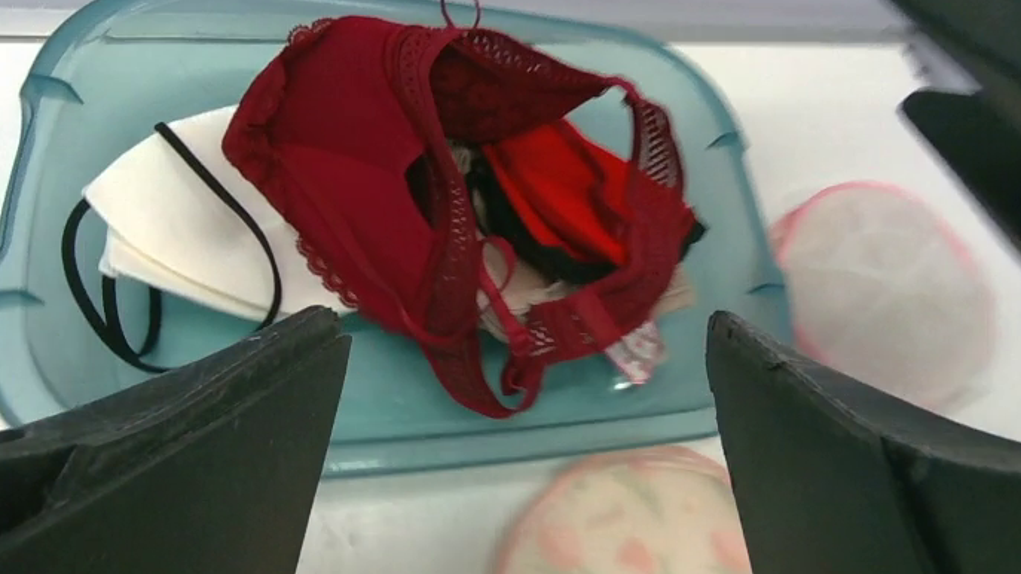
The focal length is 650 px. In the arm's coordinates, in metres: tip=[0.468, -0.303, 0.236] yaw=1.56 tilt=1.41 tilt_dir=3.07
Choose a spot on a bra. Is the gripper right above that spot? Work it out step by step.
Bra: at (373, 88)
Going straight down, the gripper lands at: (396, 474)
Offset right in the picture ~ -0.042 m
Offset up in the picture ~ 0.126 m
Picture right, in the arm's axes = (cos(yaw), sin(yaw)) = (cos(1.56), sin(1.56)) = (0.011, 1.000)
Picture up, in the arm's axes = (-sin(yaw), cos(yaw)) = (-1.000, 0.011)
Move = offset right * picture right + offset up * picture up = -0.042 * (0.011, 1.000) + 0.126 * (-1.000, 0.011) = (-0.126, -0.041) m
New position = tip + move = (0.468, -0.303) + (-0.126, -0.041) = (0.342, -0.344) m
Distance to move = sqrt((-0.126)**2 + (-0.041)**2) = 0.133 m
Lined up (within 0.02 m)? 0.133 >= 0.02, so no
